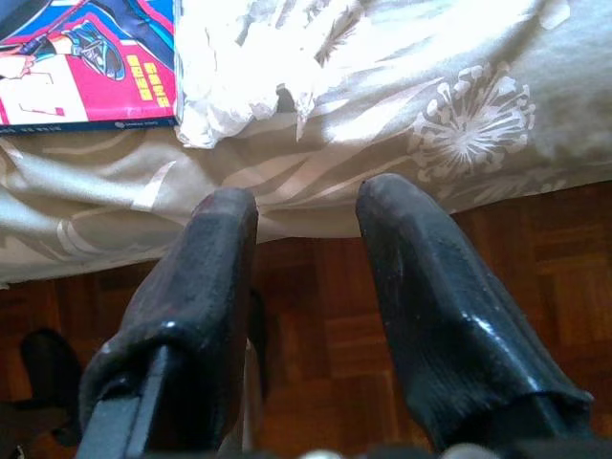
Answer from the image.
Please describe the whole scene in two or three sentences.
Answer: Two dark, glossy gripper fingers extend toward the edge of a shiny beige fabric with a pale floral pattern. A crumpled white item and part of a brightly coloured printed item rest on the fabric. Below the fabric's edge, a reddish-brown wooden floor is visible, with a dark object at the lower left.
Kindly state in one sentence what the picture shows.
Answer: The picture shows a pair of black gripper fingers before a patterned, satin-like fabric on which a crumpled white item and a colourful printed item lie.
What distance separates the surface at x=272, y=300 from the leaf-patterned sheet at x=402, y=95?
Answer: 51.2 cm.
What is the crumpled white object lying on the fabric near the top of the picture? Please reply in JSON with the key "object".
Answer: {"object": "a crumpled, thin white item resembling a plastic bag or tissue"}
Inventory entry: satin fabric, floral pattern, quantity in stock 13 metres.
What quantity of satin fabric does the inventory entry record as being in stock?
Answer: The inventory entry records 13 metres of satin fabric in stock.
